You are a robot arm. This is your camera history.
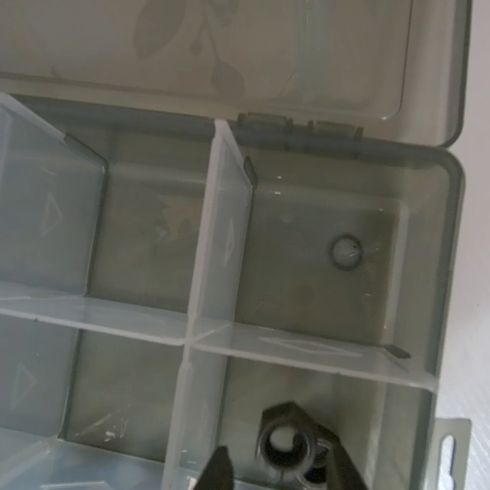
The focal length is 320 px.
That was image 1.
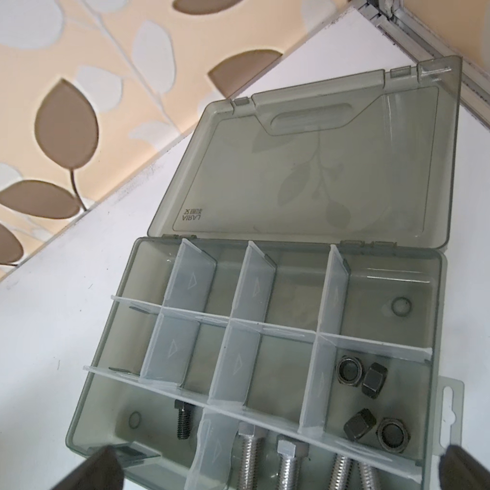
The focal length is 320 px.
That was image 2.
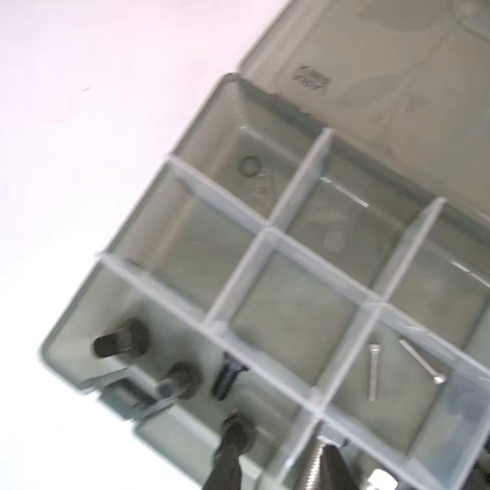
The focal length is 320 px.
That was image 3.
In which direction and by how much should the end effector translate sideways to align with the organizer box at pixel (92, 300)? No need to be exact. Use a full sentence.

For the fingers to line up with the organizer box at pixel (92, 300), the hand should shift 11 cm left.

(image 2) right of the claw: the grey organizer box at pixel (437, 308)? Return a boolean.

true

